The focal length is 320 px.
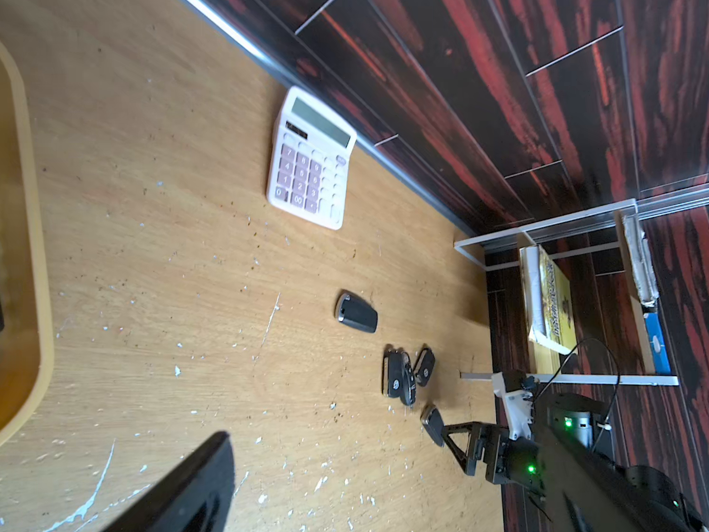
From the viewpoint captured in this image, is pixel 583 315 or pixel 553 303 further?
pixel 583 315

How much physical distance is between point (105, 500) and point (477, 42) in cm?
57.3

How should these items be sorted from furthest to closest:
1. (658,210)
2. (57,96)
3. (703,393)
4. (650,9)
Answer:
1. (658,210)
2. (703,393)
3. (650,9)
4. (57,96)

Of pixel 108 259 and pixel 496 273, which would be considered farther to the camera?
pixel 496 273

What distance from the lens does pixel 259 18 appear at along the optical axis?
1.368ft

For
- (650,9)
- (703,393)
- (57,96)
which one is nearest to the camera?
(57,96)

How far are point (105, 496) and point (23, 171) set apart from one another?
0.724 feet

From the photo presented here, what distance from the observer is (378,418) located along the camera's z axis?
19.17 inches

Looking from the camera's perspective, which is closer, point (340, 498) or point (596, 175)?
point (340, 498)

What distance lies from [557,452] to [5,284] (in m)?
0.305

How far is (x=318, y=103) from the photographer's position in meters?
0.446

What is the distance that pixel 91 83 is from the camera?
0.301 m

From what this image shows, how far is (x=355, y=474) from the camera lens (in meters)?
0.436

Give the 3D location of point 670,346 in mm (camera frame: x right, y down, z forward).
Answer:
(673, 161, 620)

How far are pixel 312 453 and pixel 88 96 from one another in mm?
403

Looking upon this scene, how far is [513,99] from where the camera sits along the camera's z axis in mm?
471

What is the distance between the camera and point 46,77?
280mm

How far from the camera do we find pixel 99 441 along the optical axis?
26.2cm

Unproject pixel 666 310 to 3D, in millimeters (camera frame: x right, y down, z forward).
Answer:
(687, 91, 641)

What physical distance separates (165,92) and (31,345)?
25.2cm

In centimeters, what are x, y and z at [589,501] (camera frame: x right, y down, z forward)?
(5.3, 4.9, 6.7)

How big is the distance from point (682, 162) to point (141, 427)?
90.9 cm

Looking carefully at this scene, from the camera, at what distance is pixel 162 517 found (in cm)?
7.4
